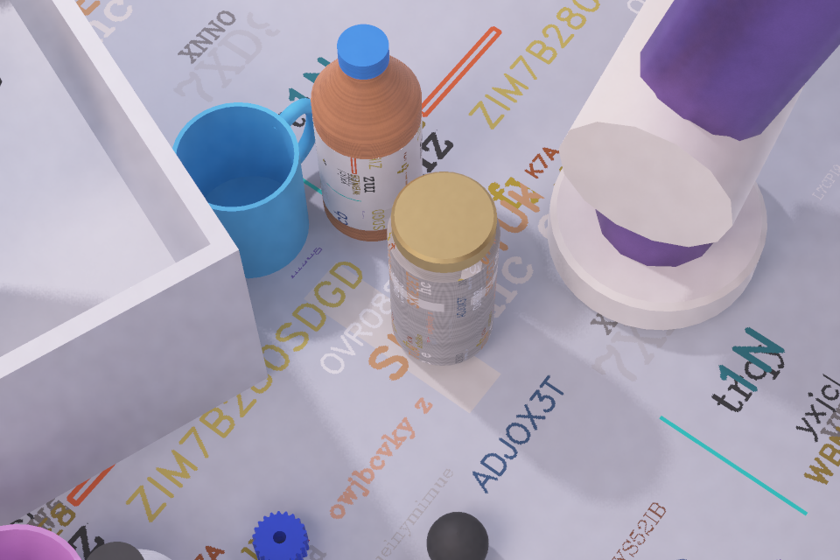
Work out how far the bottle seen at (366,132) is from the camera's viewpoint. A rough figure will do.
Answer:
About 0.91 meters
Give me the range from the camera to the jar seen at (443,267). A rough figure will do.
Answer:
About 0.86 meters
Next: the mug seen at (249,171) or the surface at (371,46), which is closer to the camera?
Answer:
The surface at (371,46)
